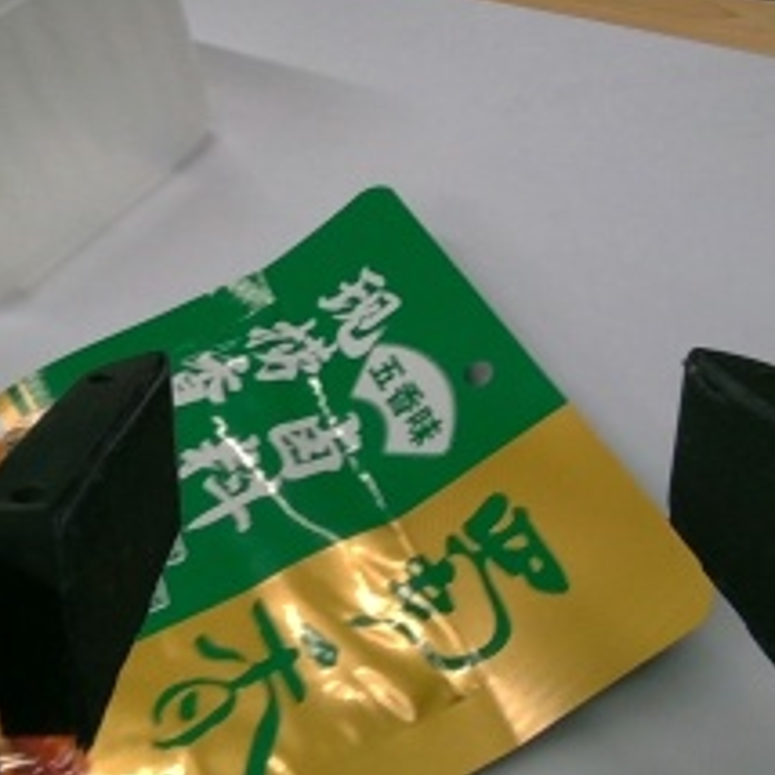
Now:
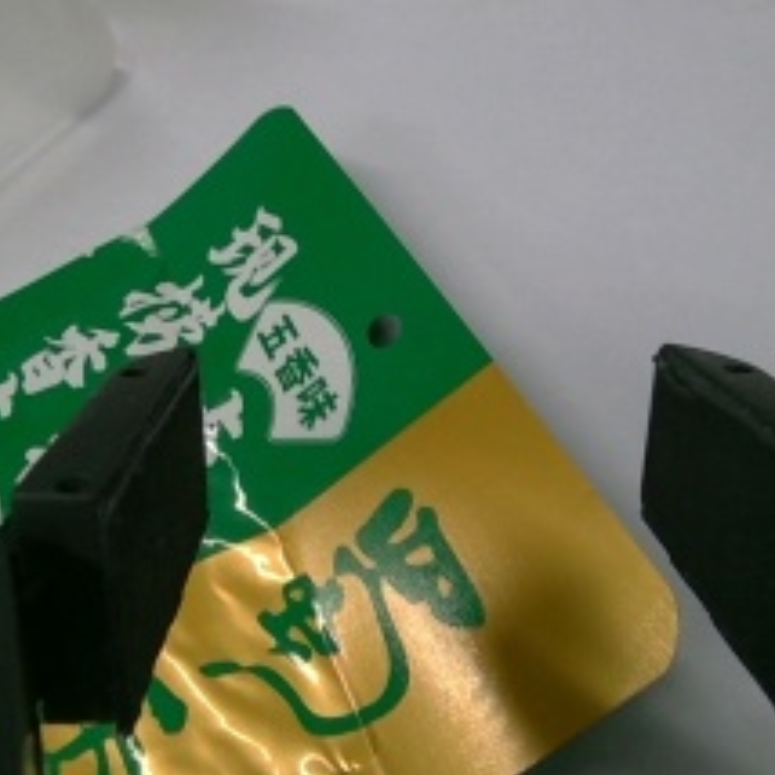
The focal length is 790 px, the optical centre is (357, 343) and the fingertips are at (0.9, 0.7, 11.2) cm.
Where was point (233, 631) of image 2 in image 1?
[369, 595]
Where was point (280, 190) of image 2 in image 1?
[381, 254]
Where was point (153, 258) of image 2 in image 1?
[269, 301]
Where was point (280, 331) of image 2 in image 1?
[389, 368]
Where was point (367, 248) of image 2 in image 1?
[460, 307]
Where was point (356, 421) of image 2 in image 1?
[459, 442]
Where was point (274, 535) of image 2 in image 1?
[396, 524]
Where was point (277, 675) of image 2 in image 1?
[406, 627]
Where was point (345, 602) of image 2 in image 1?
[457, 575]
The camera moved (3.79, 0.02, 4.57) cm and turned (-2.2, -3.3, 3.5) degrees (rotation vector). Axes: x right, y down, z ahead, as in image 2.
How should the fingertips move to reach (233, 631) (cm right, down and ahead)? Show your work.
Match in image 1: (369, 595)
Lens distortion: small
With the camera's turn undone = (369, 595) rotated by (2.2, 3.3, -3.5) degrees = (429, 560)
Shift in x = 429 − 233 = 196 px
Pixels from centre = 429 − 357 = 72 px
Depth = (focal length × move right − pixels from centre × move ahead) / shift = (790 × 3.79 − 72 × 4.57) / 196 = (2994.1 − 329.04) / 196 = 2665.06 / 196 = 13.6 cm
Right of the camera = (x − centre x) × depth / focal length = (233 − 357) × 13.6 / 790 = -2.1 cm
Down from the camera = (y − centre y) × depth / focal length = (631 − 343) × 13.6 / 790 = 5.0 cm
Offset = (right, down, depth) − fingertips = (-2.1, 5.0, 13.6) − (0.9, 0.7, 11.2) = (-3.0, 4.3, 2.4) cm
Would the fingertips close on that exact spot? no
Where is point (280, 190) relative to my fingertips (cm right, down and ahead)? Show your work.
Match in image 1: (381, 254)
Lens distortion: small
With the camera's turn undone = (381, 254) rotated by (2.2, 3.3, -3.5) degrees = (420, 220)
Shift in x = 420 − 280 = 140 px
Pixels from centre = 420 − 357 = 63 px
Depth = (focal length × move right − pixels from centre × move ahead) / shift = (790 × 3.79 − 63 × 4.57) / 140 = (2994.1 − 287.91) / 140 = 2706.19 / 140 = 19.3 cm
Right of the camera = (x − centre x) × depth / focal length = (280 − 357) × 19.3 / 790 = -1.9 cm
Down from the camera = (y − centre y) × depth / focal length = (190 − 343) × 19.3 / 790 = -3.7 cm
Offset = (right, down, depth) − fingertips = (-1.9, -3.7, 19.3) − (0.9, 0.7, 11.2) = (-2.8, -4.4, 8.1) cm
Would the fingertips close on that exact spot? no
